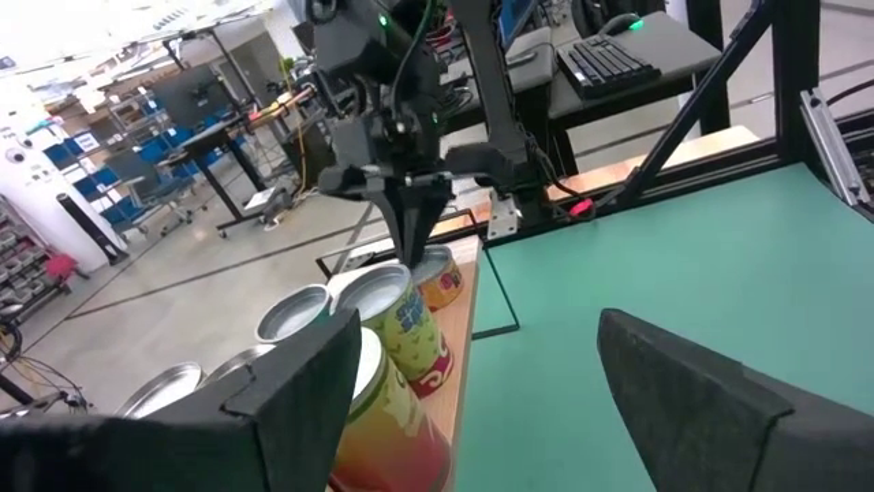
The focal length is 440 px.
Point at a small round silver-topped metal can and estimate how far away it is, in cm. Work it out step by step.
Pixel: (302, 309)
Edges: (256, 330), (330, 295)
Size in the image = √((330 - 256)² + (330 - 295)²) = 82 px
Physical size ≈ 6.4 cm
Distance = focal length × physical size / size in the image = 440 × 6.4 / 82 = 34.3 cm
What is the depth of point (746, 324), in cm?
43.7
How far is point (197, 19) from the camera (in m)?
4.742
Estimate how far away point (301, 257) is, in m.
3.251
